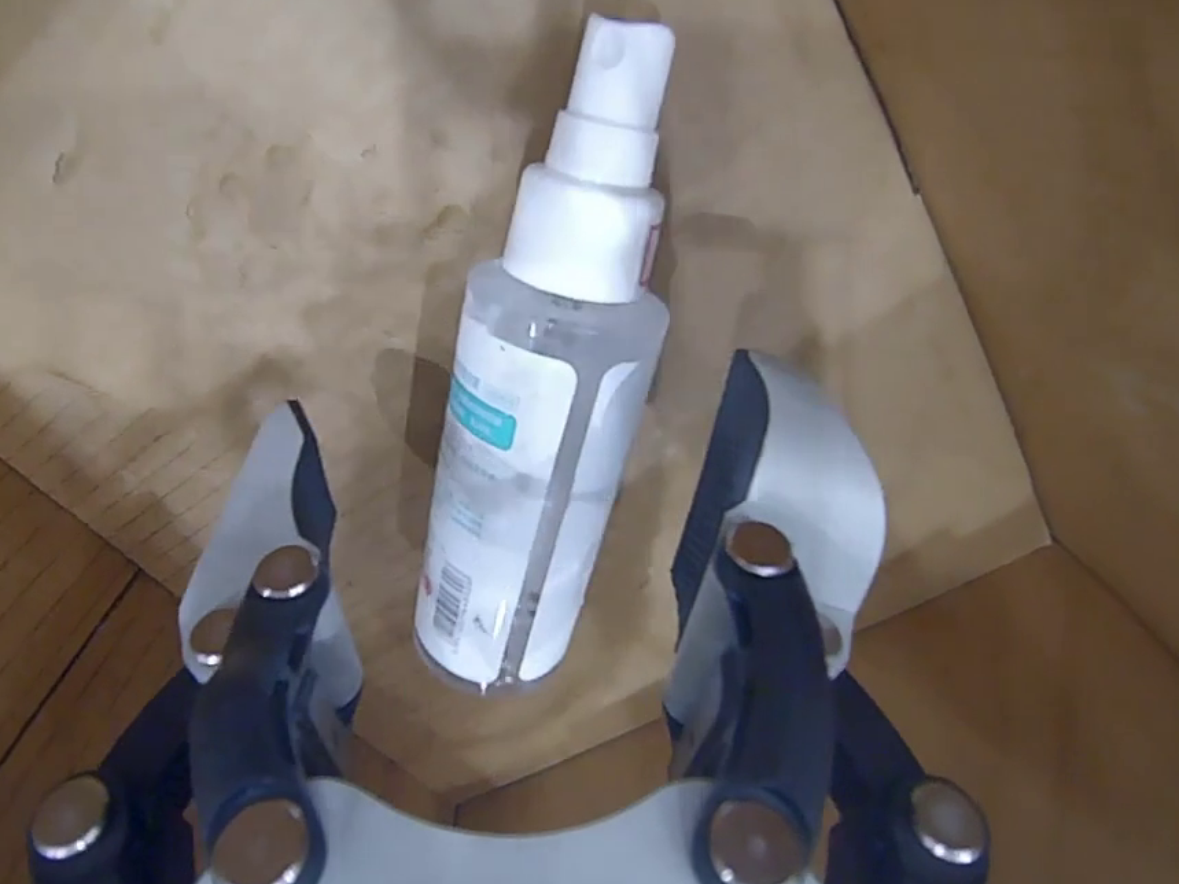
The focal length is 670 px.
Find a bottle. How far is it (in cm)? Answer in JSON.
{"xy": [563, 321], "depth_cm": 11.4}
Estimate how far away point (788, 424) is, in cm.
9.5
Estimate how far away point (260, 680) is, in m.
0.072
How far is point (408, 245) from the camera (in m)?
0.143
